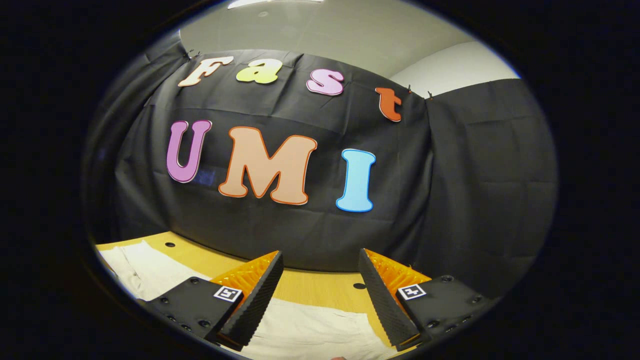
How far is the point at (357, 222) from where the picture was taken in mm?
634 mm
How far is the point at (268, 241) from where the picture was taken in mm?
576 mm
How far is the point at (417, 254) from where the picture was taken in mm?
718 mm
How far is the point at (314, 241) from where the picture was taken in mm?
599 mm
How far is the point at (286, 169) from where the picture was taken in mm?
584 mm
How far is the point at (282, 203) from where the picture was taken in mm?
584 mm
Work out how far the point at (263, 87) is from the camera's viewpoint. [mm]
565 mm
